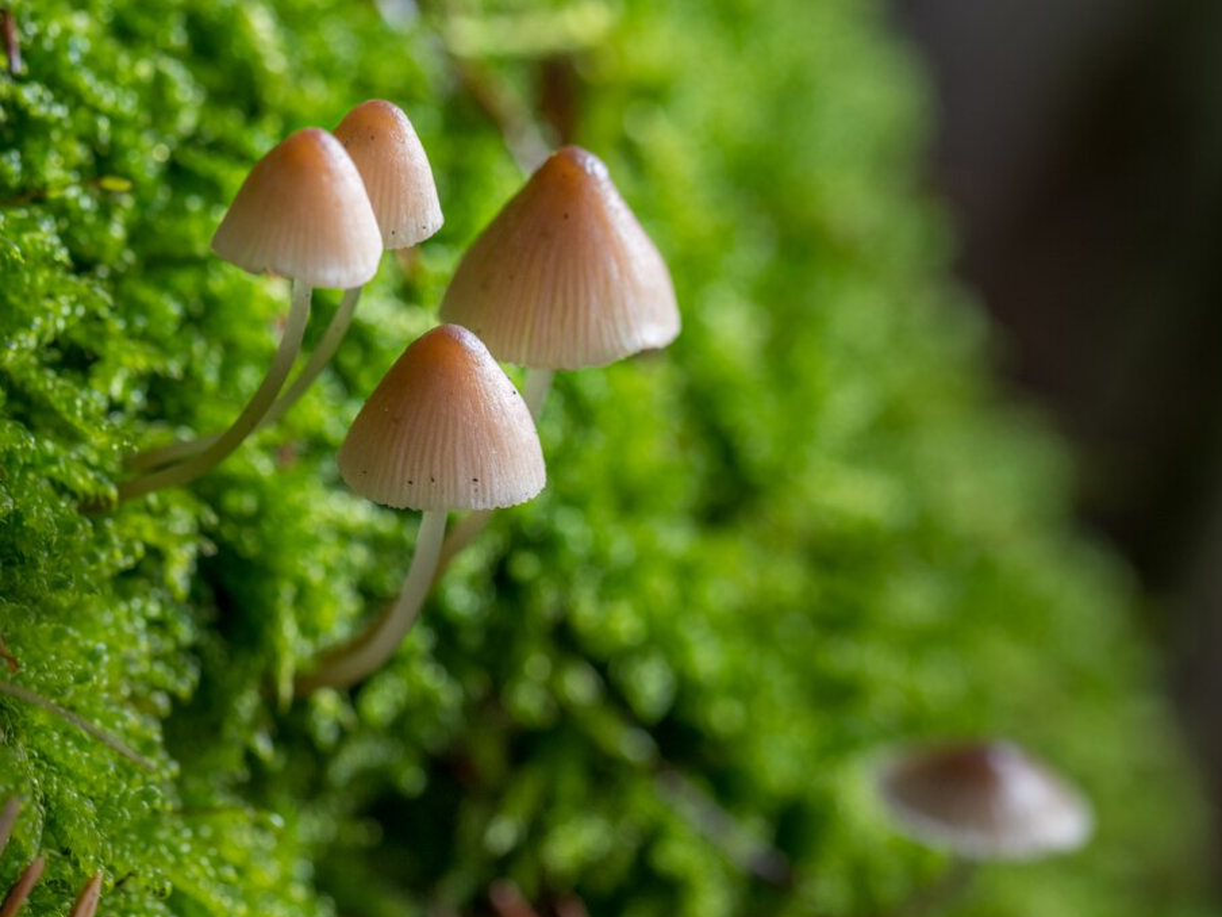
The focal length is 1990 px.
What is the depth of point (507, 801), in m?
0.125
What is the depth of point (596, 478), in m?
0.131
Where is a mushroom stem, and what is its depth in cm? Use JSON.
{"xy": [285, 396], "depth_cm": 10.8}
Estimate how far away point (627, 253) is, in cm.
10.6
